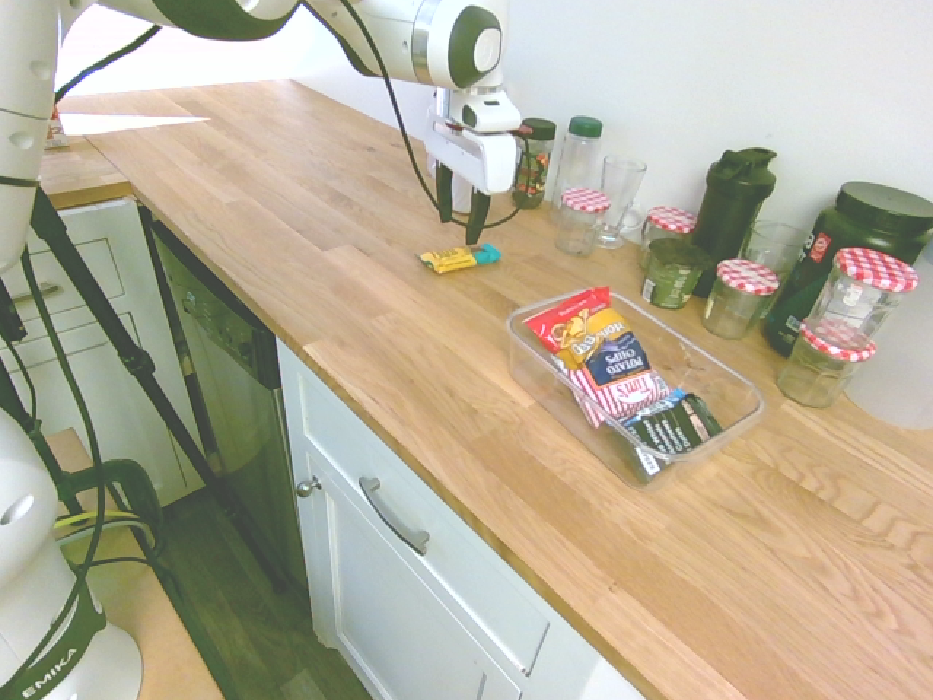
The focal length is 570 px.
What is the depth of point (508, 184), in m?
0.754
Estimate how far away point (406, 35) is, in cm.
62.4
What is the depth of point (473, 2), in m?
0.614
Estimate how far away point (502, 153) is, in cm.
72.8
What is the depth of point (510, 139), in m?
0.730
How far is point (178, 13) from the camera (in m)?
0.293
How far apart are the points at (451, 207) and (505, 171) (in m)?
0.176
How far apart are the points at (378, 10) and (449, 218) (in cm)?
33.3
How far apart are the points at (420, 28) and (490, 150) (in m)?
0.163
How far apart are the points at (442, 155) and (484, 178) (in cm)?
12.1
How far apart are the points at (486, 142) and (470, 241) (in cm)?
16.4
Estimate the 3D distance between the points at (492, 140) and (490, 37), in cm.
11.8
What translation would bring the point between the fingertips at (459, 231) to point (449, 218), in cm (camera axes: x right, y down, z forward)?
-1.7, -2.7, 2.7
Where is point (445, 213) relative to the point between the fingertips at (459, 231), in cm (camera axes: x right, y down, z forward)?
-2.3, -3.2, 1.8
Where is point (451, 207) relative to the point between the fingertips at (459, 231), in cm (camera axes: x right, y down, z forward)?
-1.4, -4.1, 1.7
